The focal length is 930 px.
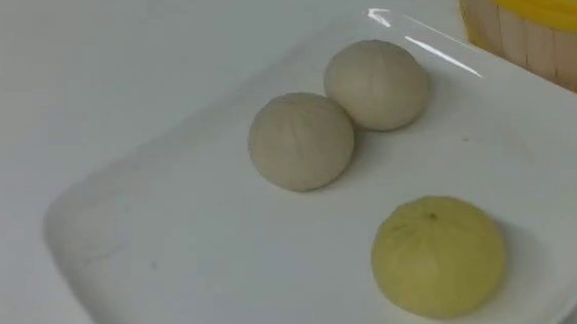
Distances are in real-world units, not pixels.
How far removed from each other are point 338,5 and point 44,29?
0.206m

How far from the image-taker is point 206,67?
1.880 feet

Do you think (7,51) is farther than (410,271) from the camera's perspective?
Yes

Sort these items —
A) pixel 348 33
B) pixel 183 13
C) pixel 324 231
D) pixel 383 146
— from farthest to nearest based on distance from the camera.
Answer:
pixel 183 13, pixel 348 33, pixel 383 146, pixel 324 231

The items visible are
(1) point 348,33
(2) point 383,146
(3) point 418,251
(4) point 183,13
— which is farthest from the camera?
(4) point 183,13

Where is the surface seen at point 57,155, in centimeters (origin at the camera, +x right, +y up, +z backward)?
(-12.9, 0.3, -54.3)

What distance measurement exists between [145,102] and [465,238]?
0.258m

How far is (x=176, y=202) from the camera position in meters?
0.481

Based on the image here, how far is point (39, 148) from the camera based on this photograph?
1.816 feet

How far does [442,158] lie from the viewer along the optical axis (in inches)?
17.75

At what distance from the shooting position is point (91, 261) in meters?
0.464

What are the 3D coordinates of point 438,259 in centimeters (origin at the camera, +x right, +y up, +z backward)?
(5.8, -3.8, -35.9)

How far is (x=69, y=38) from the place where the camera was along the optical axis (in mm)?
640

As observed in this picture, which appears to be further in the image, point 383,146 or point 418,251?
point 383,146

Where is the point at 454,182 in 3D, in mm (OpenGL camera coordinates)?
(79, -10, -437)

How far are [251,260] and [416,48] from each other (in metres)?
0.159

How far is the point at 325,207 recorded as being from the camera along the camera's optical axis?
450 millimetres

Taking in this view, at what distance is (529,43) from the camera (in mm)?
452

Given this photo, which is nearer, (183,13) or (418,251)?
(418,251)

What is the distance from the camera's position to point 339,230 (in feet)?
1.427

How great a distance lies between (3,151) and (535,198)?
312mm

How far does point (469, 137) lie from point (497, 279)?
0.106m

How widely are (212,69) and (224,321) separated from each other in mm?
200
